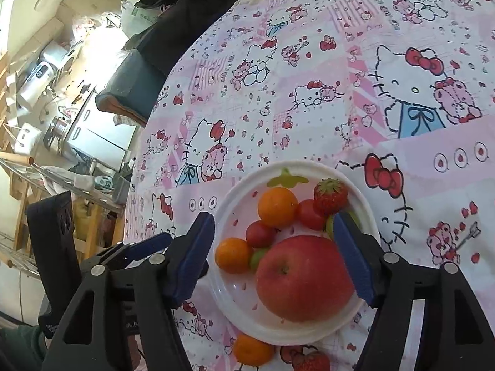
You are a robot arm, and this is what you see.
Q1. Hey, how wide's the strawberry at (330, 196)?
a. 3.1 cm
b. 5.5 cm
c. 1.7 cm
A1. a

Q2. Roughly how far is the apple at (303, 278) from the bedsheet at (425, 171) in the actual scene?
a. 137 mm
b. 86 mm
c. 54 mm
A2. a

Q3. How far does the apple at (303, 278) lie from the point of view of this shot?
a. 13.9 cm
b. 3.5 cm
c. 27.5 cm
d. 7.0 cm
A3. a

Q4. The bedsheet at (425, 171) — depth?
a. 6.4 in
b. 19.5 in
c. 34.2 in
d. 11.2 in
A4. a

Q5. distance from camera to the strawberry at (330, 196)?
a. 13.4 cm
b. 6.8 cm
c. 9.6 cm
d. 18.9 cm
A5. d

